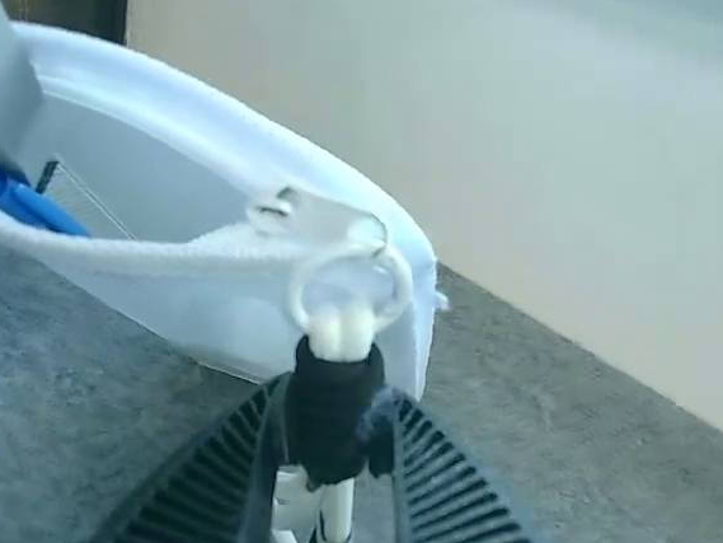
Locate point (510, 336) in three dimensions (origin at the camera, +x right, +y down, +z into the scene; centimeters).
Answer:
(11.1, 4.8, 42.6)

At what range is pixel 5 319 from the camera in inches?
11.69

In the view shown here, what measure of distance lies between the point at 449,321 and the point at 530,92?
0.564ft

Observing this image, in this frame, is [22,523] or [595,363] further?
[595,363]

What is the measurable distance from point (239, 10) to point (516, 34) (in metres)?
0.27

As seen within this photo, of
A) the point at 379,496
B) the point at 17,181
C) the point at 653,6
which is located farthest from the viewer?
the point at 653,6

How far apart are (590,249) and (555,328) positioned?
0.07 metres

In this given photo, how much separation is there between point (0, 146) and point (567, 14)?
1.167ft

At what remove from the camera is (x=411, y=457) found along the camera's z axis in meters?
0.10

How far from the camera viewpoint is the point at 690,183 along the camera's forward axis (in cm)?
36.7

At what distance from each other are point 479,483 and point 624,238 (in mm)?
354

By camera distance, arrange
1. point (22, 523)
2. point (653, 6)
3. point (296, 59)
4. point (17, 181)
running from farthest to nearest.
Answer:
point (296, 59) > point (653, 6) > point (22, 523) > point (17, 181)

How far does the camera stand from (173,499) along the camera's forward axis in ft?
0.28

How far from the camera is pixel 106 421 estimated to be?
0.26m

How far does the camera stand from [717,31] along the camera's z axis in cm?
33.0

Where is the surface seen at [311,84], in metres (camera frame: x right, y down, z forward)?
(-0.044, -0.166, 0.515)

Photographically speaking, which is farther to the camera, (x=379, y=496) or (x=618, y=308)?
(x=618, y=308)

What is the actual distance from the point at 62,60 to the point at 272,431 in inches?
3.73

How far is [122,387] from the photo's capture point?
27.9 centimetres

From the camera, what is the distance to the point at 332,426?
0.12m

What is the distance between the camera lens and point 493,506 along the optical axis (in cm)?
8.8

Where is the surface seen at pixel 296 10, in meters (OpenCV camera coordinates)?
(-0.056, -0.224, 0.500)

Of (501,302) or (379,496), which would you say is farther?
(501,302)
